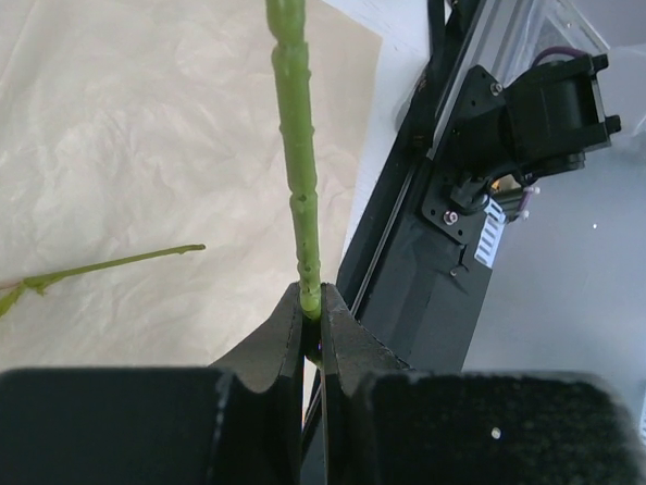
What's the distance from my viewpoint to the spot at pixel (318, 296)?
116 mm
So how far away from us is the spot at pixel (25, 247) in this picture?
265 mm
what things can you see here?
green stems, tan paper, dark gripper jaws, black frame with mechanical parts, grey surface
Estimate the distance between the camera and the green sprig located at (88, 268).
276 mm
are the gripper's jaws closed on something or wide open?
closed on something
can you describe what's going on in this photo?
a dark gripper is holding a knobbly green stem over a sheet of crinkled tan paper. another thin green stem lies on the paper at the left. on the right there's a black frame with some mechanical parts bolted to it, next to a grey surface.
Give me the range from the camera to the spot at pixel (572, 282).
526 mm
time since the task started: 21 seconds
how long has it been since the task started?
it's been 21 seconds since the task started.
